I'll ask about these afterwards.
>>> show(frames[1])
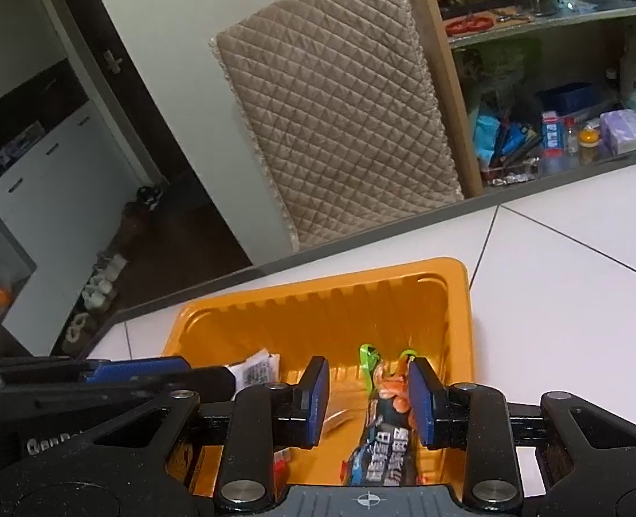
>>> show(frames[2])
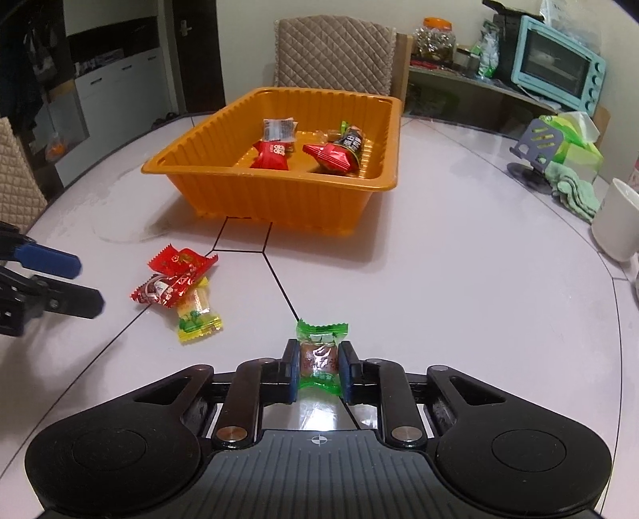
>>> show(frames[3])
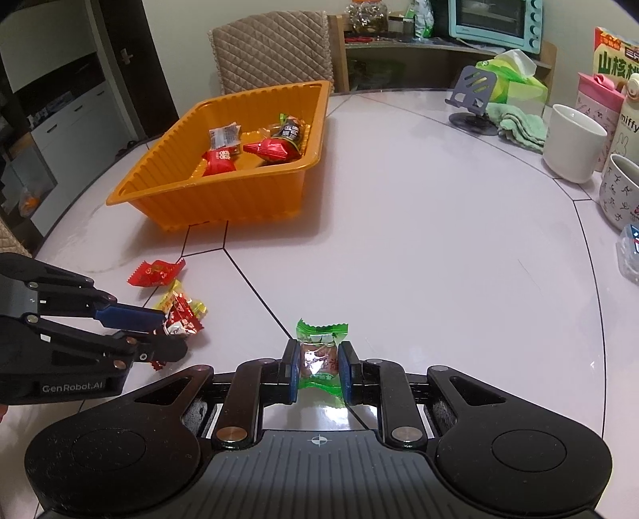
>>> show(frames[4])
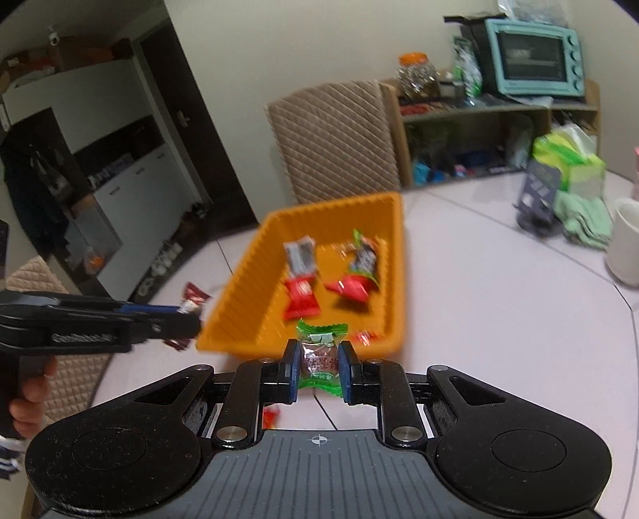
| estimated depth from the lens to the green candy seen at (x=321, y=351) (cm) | 14 |
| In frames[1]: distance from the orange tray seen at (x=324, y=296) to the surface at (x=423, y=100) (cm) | 72 |
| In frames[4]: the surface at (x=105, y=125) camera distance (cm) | 177 |
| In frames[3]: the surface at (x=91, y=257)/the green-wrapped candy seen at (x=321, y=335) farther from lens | surface at (x=91, y=257) |
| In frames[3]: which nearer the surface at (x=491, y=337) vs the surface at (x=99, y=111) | surface at (x=491, y=337) |
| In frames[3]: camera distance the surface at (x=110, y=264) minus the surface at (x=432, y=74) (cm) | -85 |
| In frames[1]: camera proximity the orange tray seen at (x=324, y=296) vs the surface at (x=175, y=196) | orange tray seen at (x=324, y=296) |
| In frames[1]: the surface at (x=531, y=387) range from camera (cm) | 24 |
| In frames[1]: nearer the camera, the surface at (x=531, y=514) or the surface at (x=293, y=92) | surface at (x=531, y=514) |
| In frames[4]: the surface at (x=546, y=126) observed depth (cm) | 75 |
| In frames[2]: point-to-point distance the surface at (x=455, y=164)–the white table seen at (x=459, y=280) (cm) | 22 |
